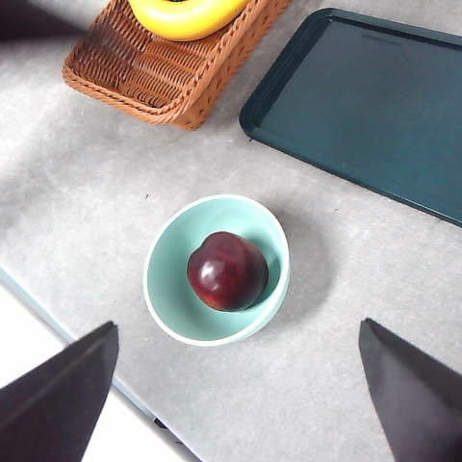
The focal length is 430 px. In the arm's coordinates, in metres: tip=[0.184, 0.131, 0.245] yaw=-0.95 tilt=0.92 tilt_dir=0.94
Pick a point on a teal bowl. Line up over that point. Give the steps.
Teal bowl: pixel (165, 308)
Spot straight below the gripper: (359, 411)
Offset right in the image ≈ -0.134 m
Offset up in the image ≈ 0.075 m
Image right, in the arm's axes = (cos(yaw), sin(yaw)) = (cos(-0.95), sin(-0.95)) = (0.582, -0.813)
Image up, in the arm's axes = (-sin(yaw), cos(yaw)) = (0.813, 0.582)
Move = offset right × image right + offset up × image up = -0.134 × (0.582, -0.813) + 0.075 × (0.813, 0.582) = (-0.017, 0.153) m
Target = tip + move = (0.184, 0.131) + (-0.017, 0.153) = (0.167, 0.284) m
Length of the move = √((-0.017)² + 0.153²) = 0.154 m
Lined up to begin with (within 0.02 m)? 0.154 ≥ 0.02, so no
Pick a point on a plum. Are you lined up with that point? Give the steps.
Plum: pixel (228, 270)
Spot straight below the gripper: (359, 411)
Offset right in the image ≈ -0.074 m
Offset up in the image ≈ 0.093 m
Image right, in the arm's axes = (cos(yaw), sin(yaw)) = (cos(-0.95), sin(-0.95)) = (0.582, -0.813)
Image up, in the arm's axes = (-sin(yaw), cos(yaw)) = (0.813, 0.582)
Move = offset right × image right + offset up × image up = -0.074 × (0.582, -0.813) + 0.093 × (0.813, 0.582) = (0.033, 0.114) m
Target = tip + move = (0.184, 0.131) + (0.033, 0.114) = (0.217, 0.245) m
Length of the move = √(0.033² + 0.114²) = 0.119 m
Lined up (within 0.02 m)? 0.119 ≥ 0.02, so no
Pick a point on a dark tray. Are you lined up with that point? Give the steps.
Dark tray: pixel (404, 115)
Spot straight below the gripper: (359, 411)
Offset right in the image ≈ 0.070 m
Offset up in the image ≈ 0.236 m
Image right, in the arm's axes = (cos(yaw), sin(yaw)) = (cos(-0.95), sin(-0.95)) = (0.582, -0.813)
Image up, in the arm's axes = (-sin(yaw), cos(yaw)) = (0.813, 0.582)
Move = offset right × image right + offset up × image up = 0.070 × (0.582, -0.813) + 0.236 × (0.813, 0.582) = (0.233, 0.080) m
Target = tip + move = (0.184, 0.131) + (0.233, 0.080) = (0.417, 0.211) m
Length of the move = √(0.233² + 0.080²) = 0.246 m
Lined up (within 0.02 m)? 0.246 ≥ 0.02, so no
